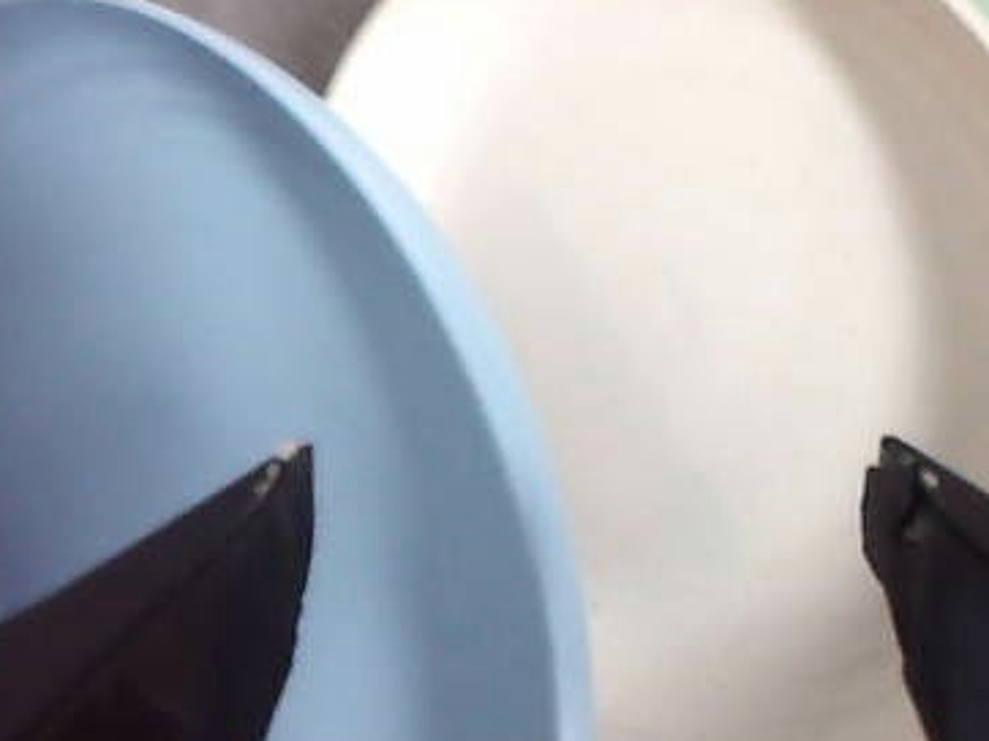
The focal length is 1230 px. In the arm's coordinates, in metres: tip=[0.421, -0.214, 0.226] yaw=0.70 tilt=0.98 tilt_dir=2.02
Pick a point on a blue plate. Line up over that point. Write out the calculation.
Blue plate: at (99, 265)
Where the gripper would land: (450, 633)
Gap right in the image ≈ -0.063 m
Gap up in the image ≈ 0.073 m
Image right, in the arm's axes = (cos(yaw), sin(yaw)) = (cos(0.70), sin(0.70)) = (0.765, 0.644)
Image up, in the arm's axes = (-sin(yaw), cos(yaw)) = (-0.644, 0.765)
Move = gap right × image right + gap up × image up = -0.063 × (0.765, 0.644) + 0.073 × (-0.644, 0.765) = (-0.095, 0.015) m
New position = tip + move = (0.421, -0.214) + (-0.095, 0.015) = (0.326, -0.199) m
Distance to move = √((-0.095)² + 0.015²) = 0.096 m
Lined up already (within 0.02 m)? 0.096 ≥ 0.02, so no
